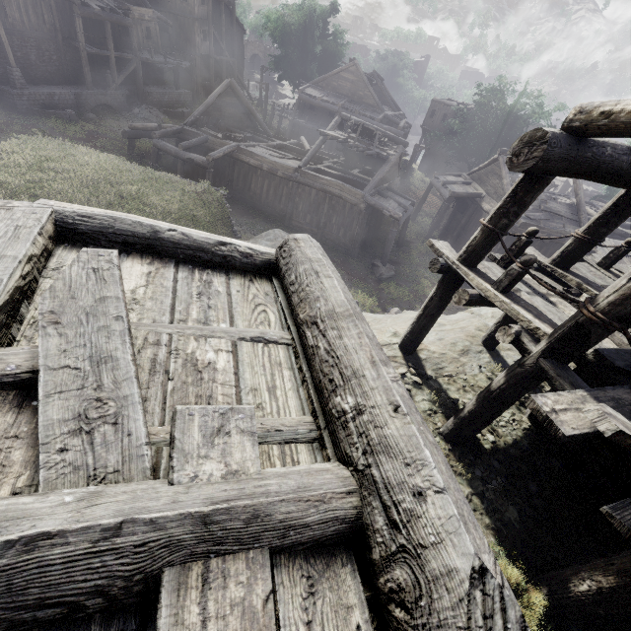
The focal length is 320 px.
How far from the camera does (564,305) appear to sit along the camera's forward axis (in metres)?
5.72

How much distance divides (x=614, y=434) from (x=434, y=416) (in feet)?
11.4

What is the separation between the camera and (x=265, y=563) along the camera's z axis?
1.25 m

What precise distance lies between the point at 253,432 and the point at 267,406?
0.38 metres

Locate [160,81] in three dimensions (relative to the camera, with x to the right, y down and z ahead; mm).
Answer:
(-15765, -23773, 32031)

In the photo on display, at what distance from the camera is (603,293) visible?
366 centimetres

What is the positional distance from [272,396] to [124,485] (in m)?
0.92

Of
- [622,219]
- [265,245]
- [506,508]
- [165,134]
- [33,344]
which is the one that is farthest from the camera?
[165,134]

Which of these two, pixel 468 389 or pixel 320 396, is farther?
pixel 468 389

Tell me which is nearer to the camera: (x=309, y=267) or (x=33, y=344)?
(x=33, y=344)

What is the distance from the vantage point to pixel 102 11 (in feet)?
76.2

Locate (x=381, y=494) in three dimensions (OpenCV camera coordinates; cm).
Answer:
(30, 82, 145)

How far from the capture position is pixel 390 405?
5.56 ft

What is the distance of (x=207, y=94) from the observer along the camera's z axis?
36.8m

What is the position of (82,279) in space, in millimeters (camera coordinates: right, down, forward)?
(-1357, -209, 1836)

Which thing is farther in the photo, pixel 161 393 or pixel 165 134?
pixel 165 134

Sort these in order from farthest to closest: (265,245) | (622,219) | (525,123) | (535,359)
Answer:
(525,123) → (265,245) → (622,219) → (535,359)

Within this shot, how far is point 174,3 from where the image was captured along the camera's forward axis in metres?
31.7

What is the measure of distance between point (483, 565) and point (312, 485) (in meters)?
0.74

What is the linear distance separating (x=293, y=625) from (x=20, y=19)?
35.0 m

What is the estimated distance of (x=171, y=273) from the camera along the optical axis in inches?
101

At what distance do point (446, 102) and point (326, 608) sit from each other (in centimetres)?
4536

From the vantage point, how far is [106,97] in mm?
25359
